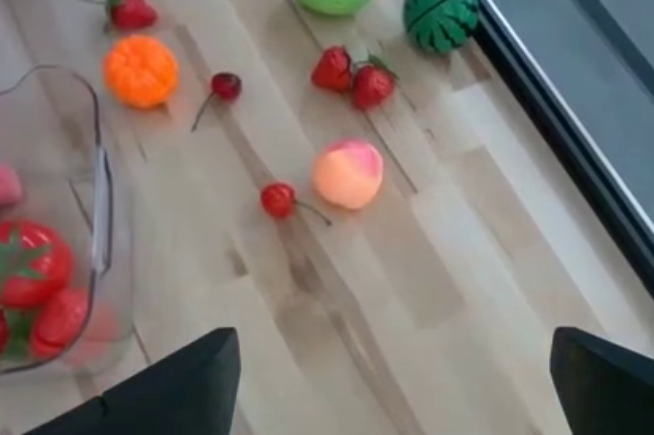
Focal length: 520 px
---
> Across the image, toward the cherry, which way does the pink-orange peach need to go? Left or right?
Left.
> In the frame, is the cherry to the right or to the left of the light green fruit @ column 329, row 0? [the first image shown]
Left.
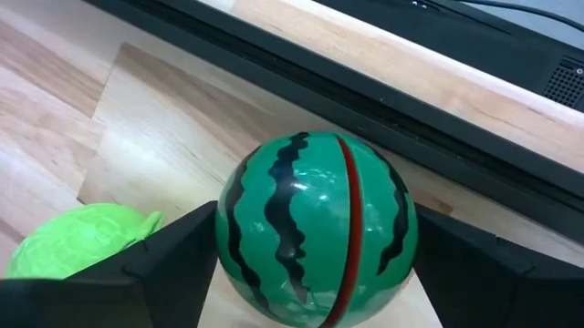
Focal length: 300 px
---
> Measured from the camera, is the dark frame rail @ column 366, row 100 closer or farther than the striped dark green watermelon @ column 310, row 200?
Farther.
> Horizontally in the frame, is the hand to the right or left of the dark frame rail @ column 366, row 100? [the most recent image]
Left.
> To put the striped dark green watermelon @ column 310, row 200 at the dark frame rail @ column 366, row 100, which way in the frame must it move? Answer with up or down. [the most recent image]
Up.
